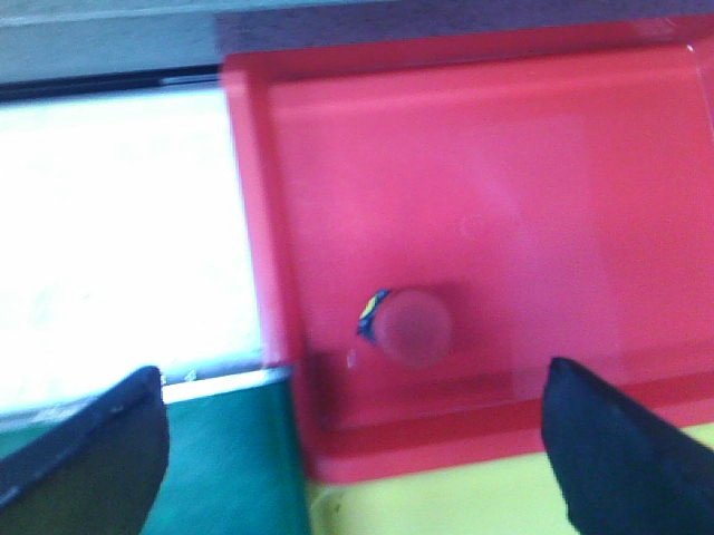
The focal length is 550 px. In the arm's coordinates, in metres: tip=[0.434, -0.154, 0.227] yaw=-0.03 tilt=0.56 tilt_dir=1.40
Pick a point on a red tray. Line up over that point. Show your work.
Red tray: at (519, 175)
Spot straight below the gripper: (335, 379)
Error right in the image ~ 0.117 m
Error up in the image ~ 0.123 m
Image right, in the arm's axes = (cos(yaw), sin(yaw)) = (cos(-0.03), sin(-0.03)) = (1.000, -0.030)
Image up, in the arm's axes = (-sin(yaw), cos(yaw)) = (0.030, 1.000)
Move = error right * image right + error up * image up = 0.117 * (1.000, -0.030) + 0.123 * (0.030, 1.000) = (0.121, 0.119) m
New position = tip + move = (0.434, -0.154) + (0.121, 0.119) = (0.555, -0.035) m
Distance to move = sqrt(0.121**2 + 0.119**2) = 0.170 m
Lined up before moving (within 0.02 m)? 0.170 >= 0.02, so no
